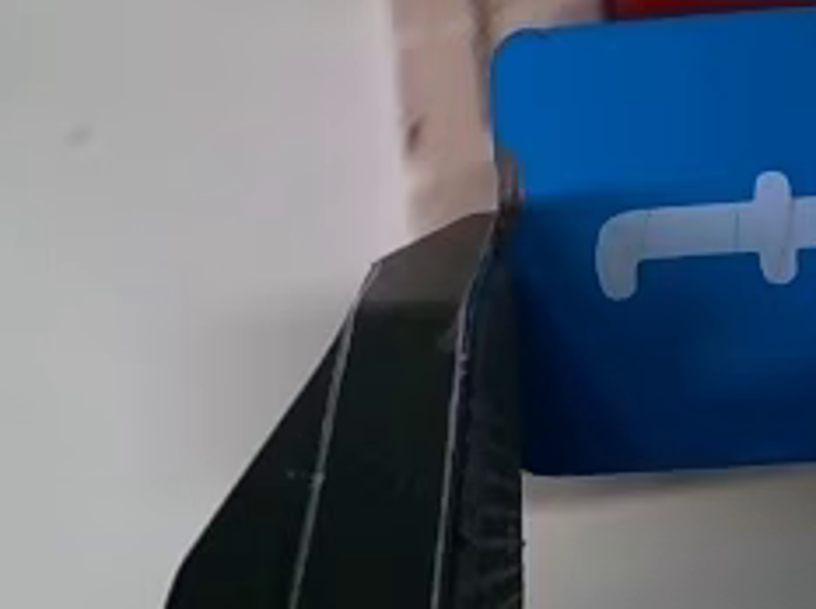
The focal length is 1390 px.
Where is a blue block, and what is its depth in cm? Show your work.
Location: (730, 239)
Endpoints: (707, 19), (748, 462)
Size in pixels = sqrt((748 - 707)**2 + (462 - 19)**2) = 445 px
True size ~ 3.2 cm
Distance = focal length * true size / size in pixels = 1390 * 3.2 / 445 = 10.0 cm
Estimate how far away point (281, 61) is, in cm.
14.3
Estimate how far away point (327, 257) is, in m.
0.139
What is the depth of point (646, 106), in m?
0.100
